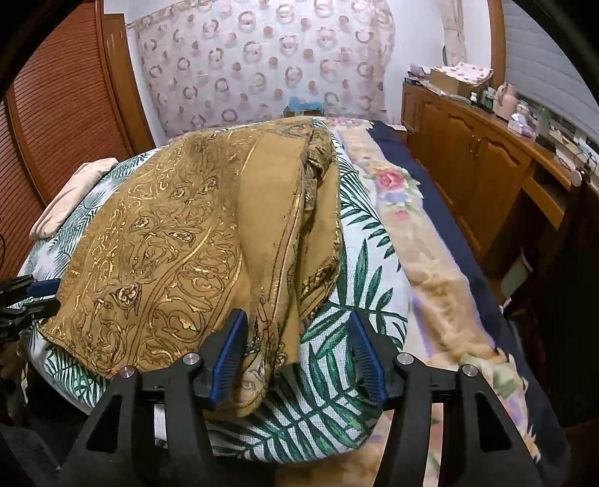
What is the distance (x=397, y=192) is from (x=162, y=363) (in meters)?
0.74

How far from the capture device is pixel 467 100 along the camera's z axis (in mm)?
894

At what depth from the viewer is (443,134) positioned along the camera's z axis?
44.37 inches

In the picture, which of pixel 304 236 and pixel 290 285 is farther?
pixel 304 236

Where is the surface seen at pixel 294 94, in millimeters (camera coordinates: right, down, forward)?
(-30, -1404, 1659)

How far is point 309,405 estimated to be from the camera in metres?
0.11

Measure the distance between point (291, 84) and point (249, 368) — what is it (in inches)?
84.11

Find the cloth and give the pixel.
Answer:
[157, 244]

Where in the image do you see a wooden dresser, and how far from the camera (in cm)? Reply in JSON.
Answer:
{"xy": [468, 150], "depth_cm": 91.5}

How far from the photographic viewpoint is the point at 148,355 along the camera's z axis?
0.351ft

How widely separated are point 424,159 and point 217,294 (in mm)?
1860

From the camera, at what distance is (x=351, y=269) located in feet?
0.51

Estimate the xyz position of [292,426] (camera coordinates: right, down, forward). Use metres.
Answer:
(-0.003, 0.090, 0.100)

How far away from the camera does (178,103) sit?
1.65m

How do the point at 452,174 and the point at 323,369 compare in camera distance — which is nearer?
the point at 323,369

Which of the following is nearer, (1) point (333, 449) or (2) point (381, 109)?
(1) point (333, 449)

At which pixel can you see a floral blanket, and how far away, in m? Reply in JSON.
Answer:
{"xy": [431, 262], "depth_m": 0.479}

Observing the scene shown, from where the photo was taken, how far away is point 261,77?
1539mm

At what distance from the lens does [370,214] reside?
0.629 feet

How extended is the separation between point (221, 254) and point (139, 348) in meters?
0.08
